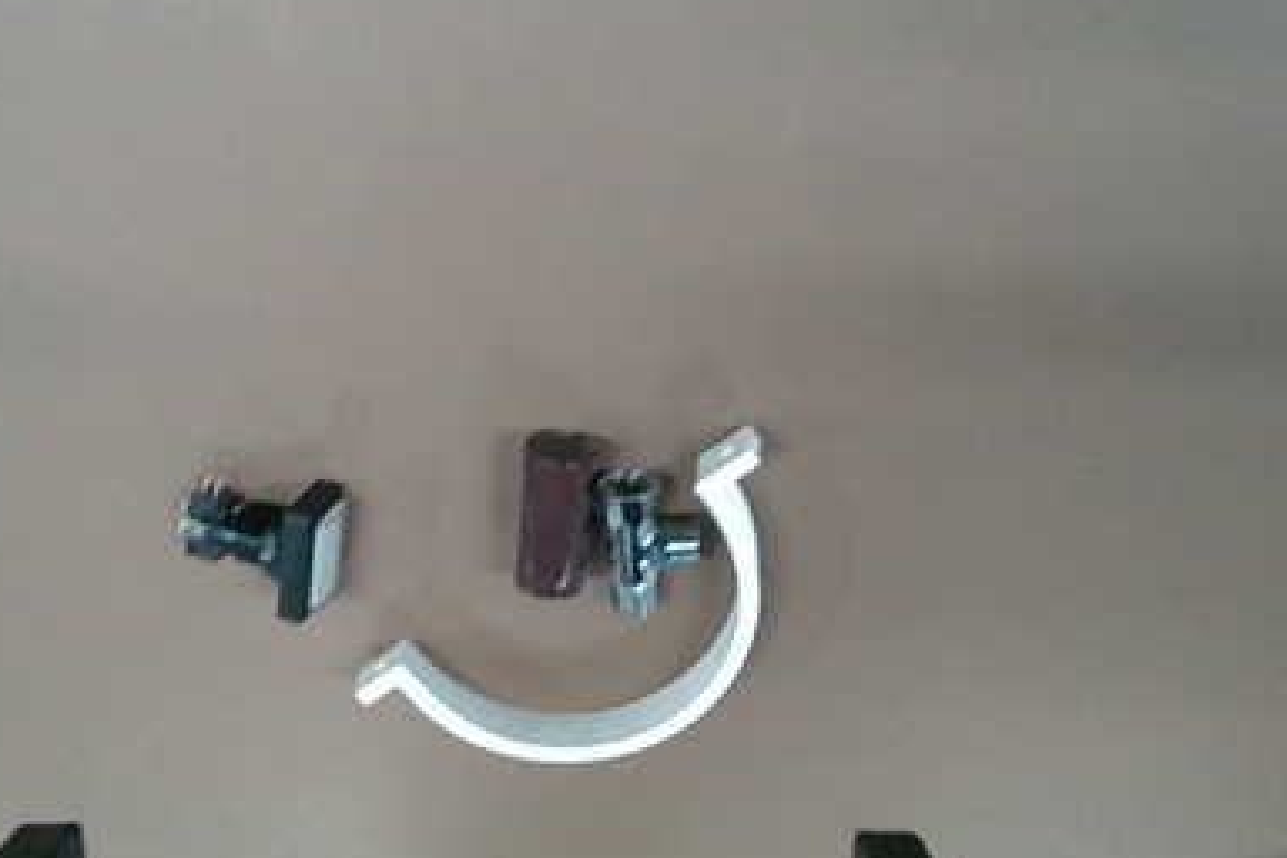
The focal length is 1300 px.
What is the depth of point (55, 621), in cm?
56.9
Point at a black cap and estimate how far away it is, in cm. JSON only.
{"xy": [269, 544], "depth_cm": 51.5}
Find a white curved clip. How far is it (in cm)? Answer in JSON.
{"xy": [564, 739], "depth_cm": 55.3}
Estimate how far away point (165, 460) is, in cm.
53.3
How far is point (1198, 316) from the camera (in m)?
0.472
